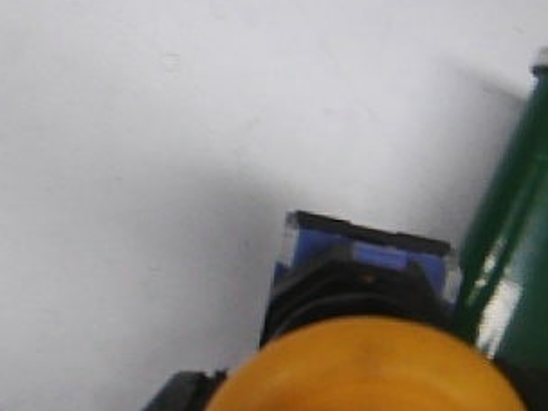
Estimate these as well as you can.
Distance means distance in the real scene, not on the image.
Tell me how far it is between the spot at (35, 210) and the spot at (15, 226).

7 mm

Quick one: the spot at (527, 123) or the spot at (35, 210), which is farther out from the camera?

the spot at (35, 210)

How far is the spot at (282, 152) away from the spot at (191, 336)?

60 mm

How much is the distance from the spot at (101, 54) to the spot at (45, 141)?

29 mm

